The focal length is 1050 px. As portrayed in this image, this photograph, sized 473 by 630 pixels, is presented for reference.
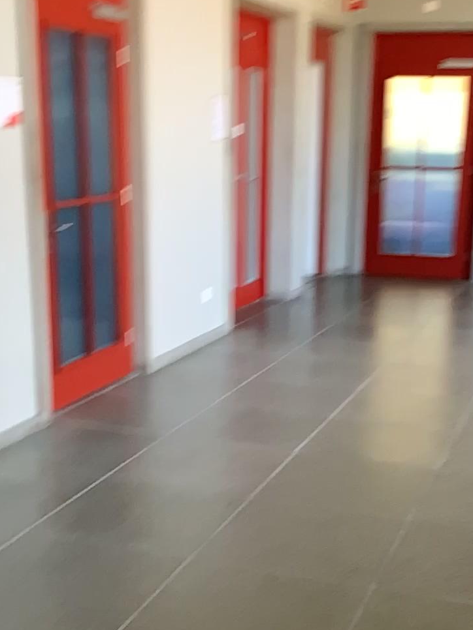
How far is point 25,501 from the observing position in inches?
172

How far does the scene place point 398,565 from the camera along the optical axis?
3.73 meters

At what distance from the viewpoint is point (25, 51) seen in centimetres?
493

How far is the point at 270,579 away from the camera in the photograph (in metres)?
3.61

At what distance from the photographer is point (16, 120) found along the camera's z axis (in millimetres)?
4916

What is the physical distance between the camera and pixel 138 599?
11.3ft
